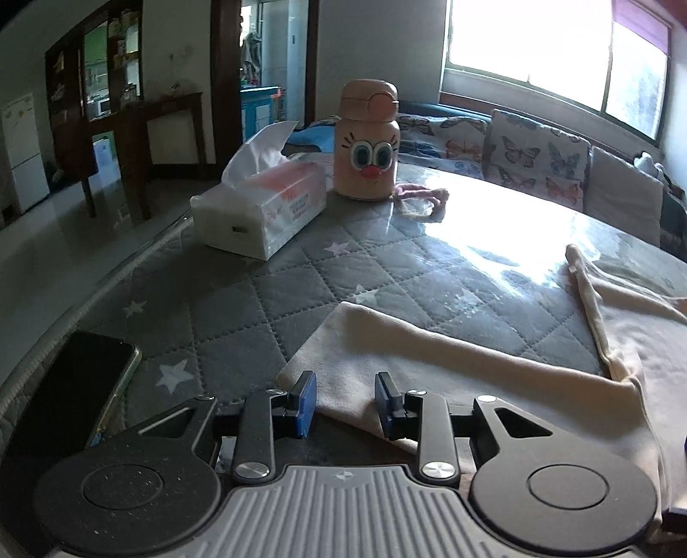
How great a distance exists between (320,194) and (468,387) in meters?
0.250

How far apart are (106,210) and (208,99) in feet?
4.068

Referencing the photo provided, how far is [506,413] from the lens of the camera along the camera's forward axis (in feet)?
0.276

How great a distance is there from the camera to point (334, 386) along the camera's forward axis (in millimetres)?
168

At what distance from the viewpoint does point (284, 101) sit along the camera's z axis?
10.755ft

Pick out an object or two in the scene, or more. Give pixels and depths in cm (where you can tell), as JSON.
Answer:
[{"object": "pink cord", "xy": [423, 200]}, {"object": "tissue box", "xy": [262, 210], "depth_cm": 24.1}, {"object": "pink cartoon-face bottle", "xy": [368, 142], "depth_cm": 33.4}, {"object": "dark phone", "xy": [73, 386]}]

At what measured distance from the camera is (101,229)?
1.780 metres

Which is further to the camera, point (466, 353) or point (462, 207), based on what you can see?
point (462, 207)

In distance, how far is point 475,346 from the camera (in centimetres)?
18.3

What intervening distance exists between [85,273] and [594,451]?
6.856 ft

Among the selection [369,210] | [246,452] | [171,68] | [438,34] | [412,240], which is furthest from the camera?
[171,68]

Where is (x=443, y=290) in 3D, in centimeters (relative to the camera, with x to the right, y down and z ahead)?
(8.0, -0.9, 25.6)

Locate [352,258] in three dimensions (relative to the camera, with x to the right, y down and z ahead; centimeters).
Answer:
(0.6, -3.9, 28.5)

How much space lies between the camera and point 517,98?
180.6 cm

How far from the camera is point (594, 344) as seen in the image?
0.213 metres

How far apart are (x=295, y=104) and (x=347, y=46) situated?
7.001 feet

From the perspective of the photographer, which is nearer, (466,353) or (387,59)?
(466,353)

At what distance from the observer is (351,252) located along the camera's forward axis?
29.2 centimetres
